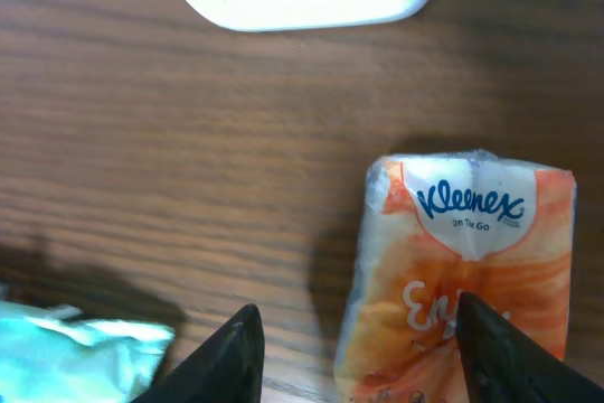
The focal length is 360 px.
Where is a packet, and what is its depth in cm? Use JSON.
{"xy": [468, 223], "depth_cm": 9.0}
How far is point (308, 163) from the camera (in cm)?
12.9
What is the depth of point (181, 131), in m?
0.14
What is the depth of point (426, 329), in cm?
9.3
